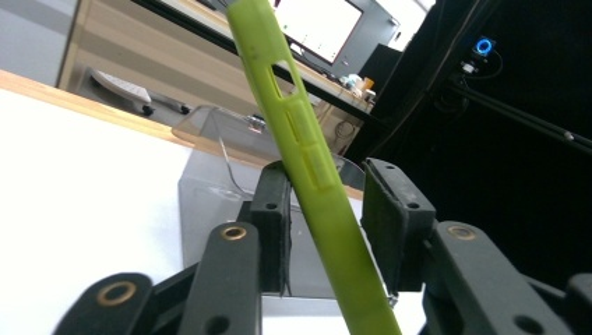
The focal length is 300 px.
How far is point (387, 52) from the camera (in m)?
2.087
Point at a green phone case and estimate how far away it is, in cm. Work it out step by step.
Location: (264, 52)
Edges: (290, 178), (333, 161)
Size in the image = √((333 - 290)² + (178 - 161)²) = 46 px
Physical size ≈ 1.7 cm
Distance = focal length · physical size / size in the image = 300 · 1.7 / 46 = 11.1 cm
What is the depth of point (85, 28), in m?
1.148
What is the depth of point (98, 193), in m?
0.272
